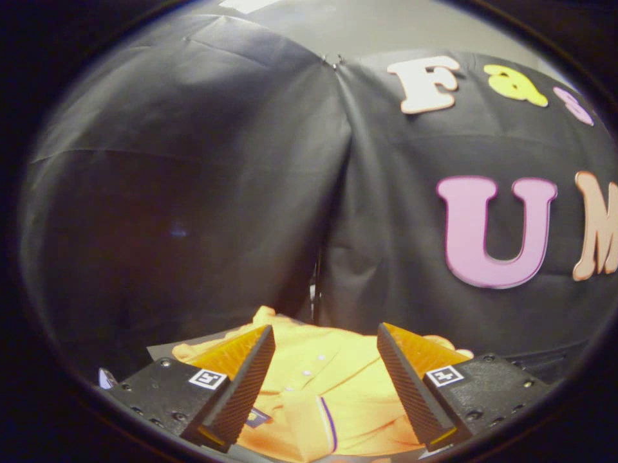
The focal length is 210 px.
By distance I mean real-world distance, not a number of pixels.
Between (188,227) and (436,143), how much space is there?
632 millimetres

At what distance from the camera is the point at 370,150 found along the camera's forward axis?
1.837 ft

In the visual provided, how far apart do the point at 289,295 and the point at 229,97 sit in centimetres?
61.2

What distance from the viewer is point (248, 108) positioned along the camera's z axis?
0.435m

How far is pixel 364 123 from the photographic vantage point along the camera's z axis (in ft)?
1.878

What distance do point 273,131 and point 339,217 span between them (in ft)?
1.088

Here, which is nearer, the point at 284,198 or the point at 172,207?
the point at 172,207

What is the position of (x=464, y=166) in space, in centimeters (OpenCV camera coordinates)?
(37.2, -18.9, 39.0)

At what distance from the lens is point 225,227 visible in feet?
1.385

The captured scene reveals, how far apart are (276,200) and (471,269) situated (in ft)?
1.646

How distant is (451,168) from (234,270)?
23.07 inches

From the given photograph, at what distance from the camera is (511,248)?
0.314 m

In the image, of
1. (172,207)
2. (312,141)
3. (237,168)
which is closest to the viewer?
(172,207)

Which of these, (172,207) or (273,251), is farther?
(273,251)

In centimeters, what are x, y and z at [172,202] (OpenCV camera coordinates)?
(-27.7, -6.8, 35.8)

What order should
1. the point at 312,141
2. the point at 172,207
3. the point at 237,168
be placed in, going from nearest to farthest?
the point at 172,207 → the point at 237,168 → the point at 312,141

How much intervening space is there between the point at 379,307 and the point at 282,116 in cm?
67.4

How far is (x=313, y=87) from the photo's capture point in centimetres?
55.4

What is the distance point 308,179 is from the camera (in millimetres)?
516

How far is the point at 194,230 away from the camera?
1.278 feet

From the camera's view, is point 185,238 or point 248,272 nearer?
point 185,238

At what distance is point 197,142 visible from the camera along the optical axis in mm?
373

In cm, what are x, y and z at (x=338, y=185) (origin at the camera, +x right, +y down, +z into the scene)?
(8.3, -15.2, 58.7)
